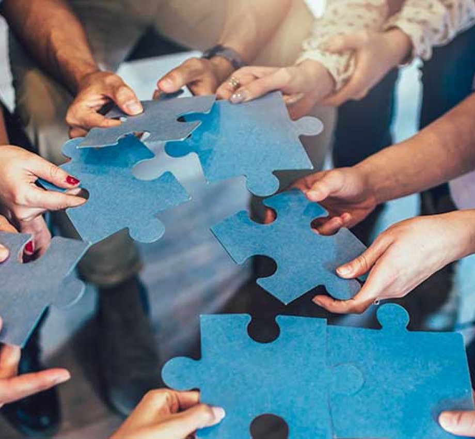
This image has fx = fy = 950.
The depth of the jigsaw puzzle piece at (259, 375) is 1.20 m.
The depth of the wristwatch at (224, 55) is 1.61 m.
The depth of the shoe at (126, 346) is 1.73 m.
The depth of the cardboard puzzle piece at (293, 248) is 1.31 m.
